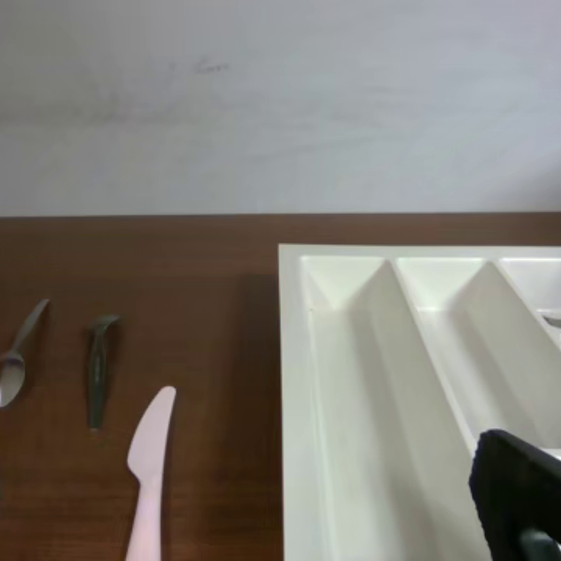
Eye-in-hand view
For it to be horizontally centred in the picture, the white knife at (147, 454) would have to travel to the right.
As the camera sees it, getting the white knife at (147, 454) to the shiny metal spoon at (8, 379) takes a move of 0.11 m left, 0.04 m up and 0.05 m forward.
